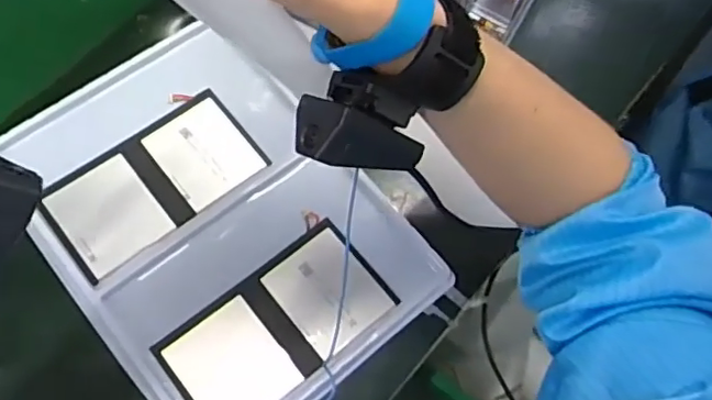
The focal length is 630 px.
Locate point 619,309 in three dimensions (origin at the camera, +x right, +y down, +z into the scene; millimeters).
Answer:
(132, 55, 327)

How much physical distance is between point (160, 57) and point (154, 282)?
0.201 metres

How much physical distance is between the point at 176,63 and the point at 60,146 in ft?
0.399

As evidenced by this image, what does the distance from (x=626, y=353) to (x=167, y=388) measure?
12.21 inches

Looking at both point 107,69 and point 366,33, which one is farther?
point 107,69

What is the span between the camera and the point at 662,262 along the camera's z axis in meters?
0.321

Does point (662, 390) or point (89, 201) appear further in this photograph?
point (89, 201)

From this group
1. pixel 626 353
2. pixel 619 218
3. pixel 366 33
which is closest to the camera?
pixel 366 33

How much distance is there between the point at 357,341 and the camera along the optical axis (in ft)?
1.581

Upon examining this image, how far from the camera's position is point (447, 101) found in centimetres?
30.4

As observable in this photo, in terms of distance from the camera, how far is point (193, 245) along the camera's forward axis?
49.9cm

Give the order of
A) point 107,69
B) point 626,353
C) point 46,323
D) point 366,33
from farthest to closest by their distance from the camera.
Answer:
1. point 107,69
2. point 46,323
3. point 626,353
4. point 366,33

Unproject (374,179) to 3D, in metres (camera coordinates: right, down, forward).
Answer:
(0.015, -0.017, 0.548)

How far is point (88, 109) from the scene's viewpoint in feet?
1.710

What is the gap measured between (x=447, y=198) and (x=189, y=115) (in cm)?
25.3

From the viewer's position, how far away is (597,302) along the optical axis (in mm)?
326

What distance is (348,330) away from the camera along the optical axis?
1.584 ft

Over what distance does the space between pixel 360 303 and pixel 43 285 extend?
244 millimetres

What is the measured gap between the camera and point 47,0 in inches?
23.00

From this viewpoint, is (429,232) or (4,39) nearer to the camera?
(429,232)

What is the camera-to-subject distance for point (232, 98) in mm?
552

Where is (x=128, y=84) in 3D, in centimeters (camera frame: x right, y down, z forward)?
(-19.8, -10.0, 53.7)

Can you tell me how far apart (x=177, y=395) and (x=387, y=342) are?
16.2cm
